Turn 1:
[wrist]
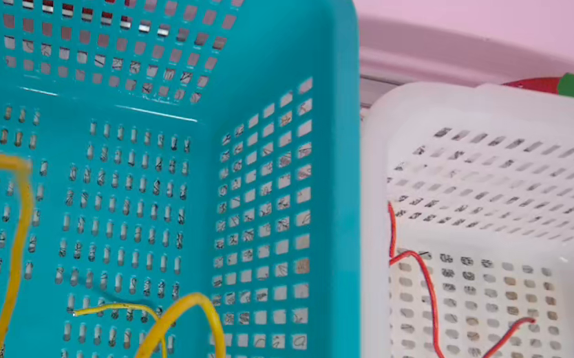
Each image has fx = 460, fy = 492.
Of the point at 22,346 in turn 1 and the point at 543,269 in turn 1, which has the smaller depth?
the point at 22,346 in turn 1
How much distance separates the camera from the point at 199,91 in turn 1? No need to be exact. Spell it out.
eleven inches
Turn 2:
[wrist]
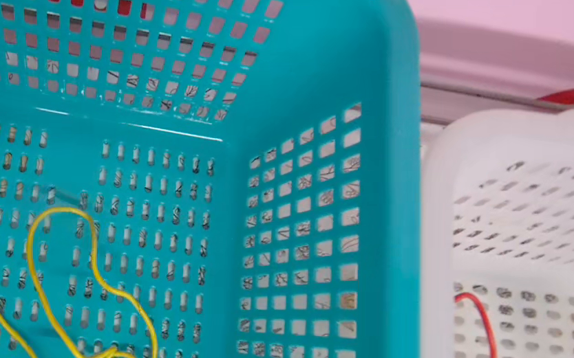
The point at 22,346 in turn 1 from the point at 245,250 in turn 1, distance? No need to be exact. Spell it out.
five inches
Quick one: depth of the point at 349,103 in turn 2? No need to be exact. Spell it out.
eight inches
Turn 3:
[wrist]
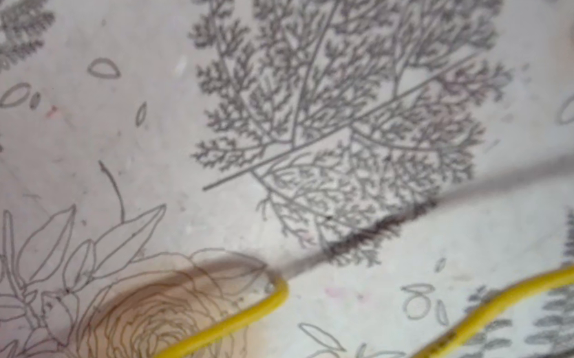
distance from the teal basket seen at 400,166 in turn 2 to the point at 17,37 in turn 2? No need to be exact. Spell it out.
seven inches
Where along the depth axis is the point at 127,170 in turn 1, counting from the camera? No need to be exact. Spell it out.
eleven inches
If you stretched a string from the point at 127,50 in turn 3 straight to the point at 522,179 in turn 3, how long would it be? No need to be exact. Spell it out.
three inches
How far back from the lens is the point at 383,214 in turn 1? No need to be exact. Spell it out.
nine inches
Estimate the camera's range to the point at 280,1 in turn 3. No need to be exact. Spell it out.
three inches
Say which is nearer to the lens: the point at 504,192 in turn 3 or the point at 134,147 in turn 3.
the point at 134,147 in turn 3
